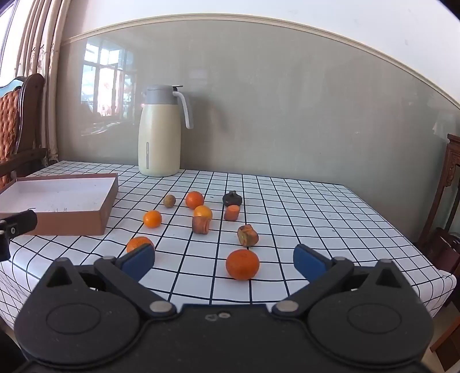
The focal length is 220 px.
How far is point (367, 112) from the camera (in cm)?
64.4
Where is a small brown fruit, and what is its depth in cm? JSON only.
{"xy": [248, 237], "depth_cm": 33.0}
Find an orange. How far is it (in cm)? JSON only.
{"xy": [241, 263], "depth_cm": 25.9}
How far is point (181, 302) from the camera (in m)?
0.225
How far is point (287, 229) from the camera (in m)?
0.408
